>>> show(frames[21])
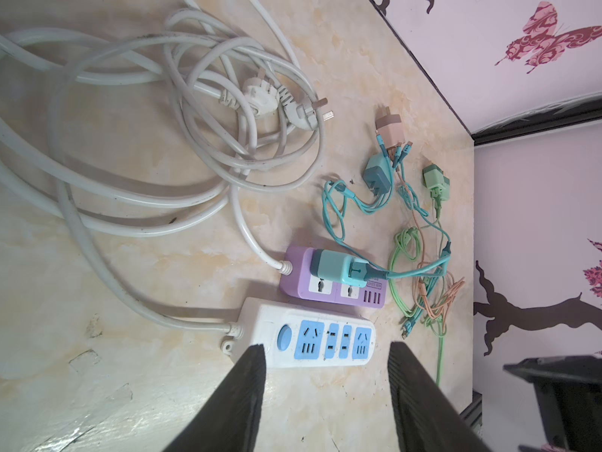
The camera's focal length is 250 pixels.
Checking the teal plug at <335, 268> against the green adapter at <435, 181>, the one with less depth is the teal plug.
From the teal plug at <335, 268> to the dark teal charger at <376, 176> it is 17 cm.
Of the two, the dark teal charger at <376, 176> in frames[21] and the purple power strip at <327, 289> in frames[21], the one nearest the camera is the purple power strip.
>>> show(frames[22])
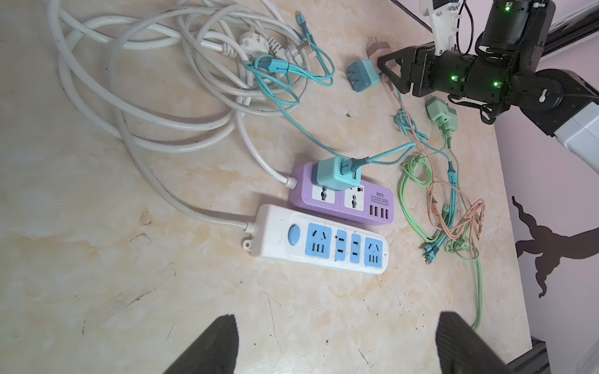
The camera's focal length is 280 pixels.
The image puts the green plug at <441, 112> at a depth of 52 cm.
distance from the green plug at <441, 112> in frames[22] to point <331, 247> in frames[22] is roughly 38 cm
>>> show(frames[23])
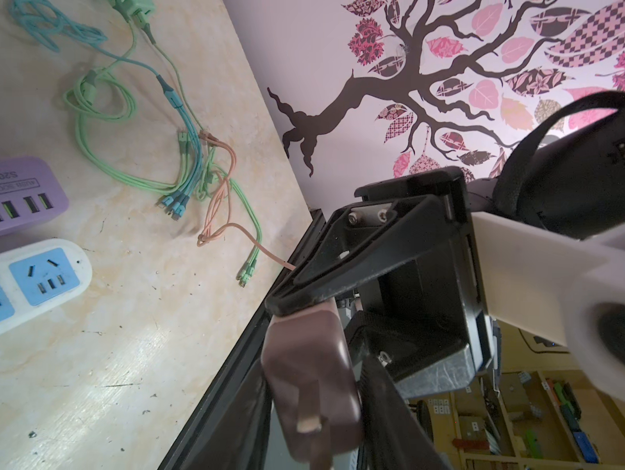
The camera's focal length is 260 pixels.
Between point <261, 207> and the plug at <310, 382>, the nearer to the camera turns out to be the plug at <310, 382>.
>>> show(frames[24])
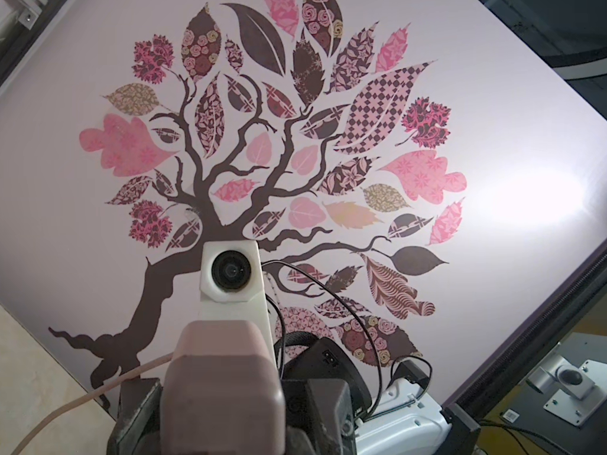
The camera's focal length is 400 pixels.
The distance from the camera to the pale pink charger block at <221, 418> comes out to 8 cm.
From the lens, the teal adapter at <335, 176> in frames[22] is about 30 cm away.
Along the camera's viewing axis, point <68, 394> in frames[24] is 58 cm out.
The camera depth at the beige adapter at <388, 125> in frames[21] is 38 cm.
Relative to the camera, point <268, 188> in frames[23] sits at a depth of 59 cm.
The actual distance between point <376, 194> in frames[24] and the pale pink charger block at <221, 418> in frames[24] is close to 70 cm.
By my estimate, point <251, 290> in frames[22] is 31 cm from the camera.
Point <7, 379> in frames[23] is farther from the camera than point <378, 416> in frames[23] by 14 cm.
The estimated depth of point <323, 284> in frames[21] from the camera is 27 cm.
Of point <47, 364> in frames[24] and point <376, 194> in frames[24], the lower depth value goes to point <47, 364> in frames[24].
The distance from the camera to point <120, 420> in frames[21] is 19 cm.
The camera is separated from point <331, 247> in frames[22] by 33 cm.
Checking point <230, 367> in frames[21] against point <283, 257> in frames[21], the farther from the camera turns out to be point <283, 257> in frames[21].
